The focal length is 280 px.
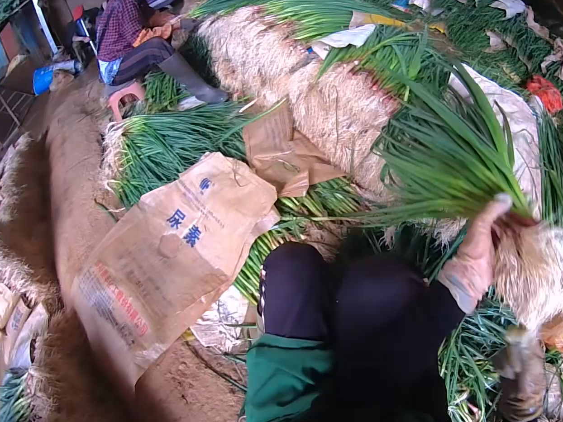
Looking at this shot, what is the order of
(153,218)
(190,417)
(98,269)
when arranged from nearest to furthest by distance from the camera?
1. (190,417)
2. (98,269)
3. (153,218)

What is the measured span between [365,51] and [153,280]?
101.1cm

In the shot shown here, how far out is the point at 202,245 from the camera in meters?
0.970

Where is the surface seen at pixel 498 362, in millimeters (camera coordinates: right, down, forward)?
(284, 208, 250)

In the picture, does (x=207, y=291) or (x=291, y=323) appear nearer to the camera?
(x=291, y=323)

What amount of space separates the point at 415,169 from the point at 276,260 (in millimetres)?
300

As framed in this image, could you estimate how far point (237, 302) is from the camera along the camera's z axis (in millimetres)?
865

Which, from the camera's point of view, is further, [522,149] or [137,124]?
[137,124]

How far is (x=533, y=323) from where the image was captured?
8.79 inches

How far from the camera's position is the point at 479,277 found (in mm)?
266

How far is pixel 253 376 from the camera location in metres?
0.422

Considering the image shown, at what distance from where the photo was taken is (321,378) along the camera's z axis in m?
0.377

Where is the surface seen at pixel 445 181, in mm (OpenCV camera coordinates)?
(249, -50, 374)

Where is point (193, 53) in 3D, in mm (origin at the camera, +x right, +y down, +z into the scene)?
(-622, -1010, 1540)

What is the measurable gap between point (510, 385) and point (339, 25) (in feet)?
3.990

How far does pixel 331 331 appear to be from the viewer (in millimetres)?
431

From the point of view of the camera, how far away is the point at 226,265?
894 millimetres

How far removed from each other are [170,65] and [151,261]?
0.926 meters

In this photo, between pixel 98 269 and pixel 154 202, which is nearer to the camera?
pixel 98 269

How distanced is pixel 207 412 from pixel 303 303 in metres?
0.546

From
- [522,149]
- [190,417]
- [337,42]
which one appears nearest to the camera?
[522,149]

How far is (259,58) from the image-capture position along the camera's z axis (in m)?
0.986

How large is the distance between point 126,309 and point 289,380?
68.7cm
